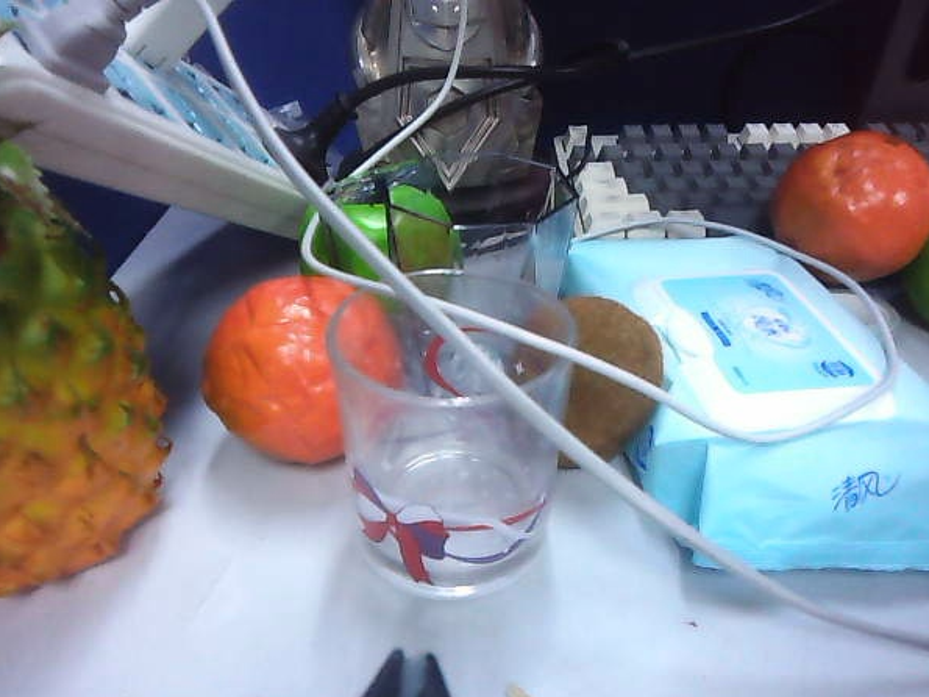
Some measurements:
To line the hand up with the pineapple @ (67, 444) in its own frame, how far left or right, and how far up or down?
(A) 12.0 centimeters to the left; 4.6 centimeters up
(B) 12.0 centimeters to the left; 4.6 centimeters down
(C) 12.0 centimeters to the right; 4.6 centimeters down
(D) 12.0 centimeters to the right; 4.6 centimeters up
(B) 12.0 centimeters to the left; 4.6 centimeters down

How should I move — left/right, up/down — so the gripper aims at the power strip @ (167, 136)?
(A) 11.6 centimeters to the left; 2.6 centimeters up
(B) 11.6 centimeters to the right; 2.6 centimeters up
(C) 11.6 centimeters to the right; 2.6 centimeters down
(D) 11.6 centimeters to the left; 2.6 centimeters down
(A) 11.6 centimeters to the left; 2.6 centimeters up

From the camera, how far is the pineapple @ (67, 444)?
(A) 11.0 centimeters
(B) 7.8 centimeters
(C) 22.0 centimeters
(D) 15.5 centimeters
(C) 22.0 centimeters

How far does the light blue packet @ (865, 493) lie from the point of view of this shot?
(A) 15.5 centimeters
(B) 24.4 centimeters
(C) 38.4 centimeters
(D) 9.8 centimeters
(B) 24.4 centimeters

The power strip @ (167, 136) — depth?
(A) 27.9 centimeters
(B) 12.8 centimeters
(A) 27.9 centimeters

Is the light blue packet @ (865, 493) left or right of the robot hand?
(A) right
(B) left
(A) right

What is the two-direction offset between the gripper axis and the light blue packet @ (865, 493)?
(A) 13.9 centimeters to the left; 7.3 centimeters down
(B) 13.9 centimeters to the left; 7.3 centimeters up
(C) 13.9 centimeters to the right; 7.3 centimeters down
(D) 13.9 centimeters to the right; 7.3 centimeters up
(C) 13.9 centimeters to the right; 7.3 centimeters down

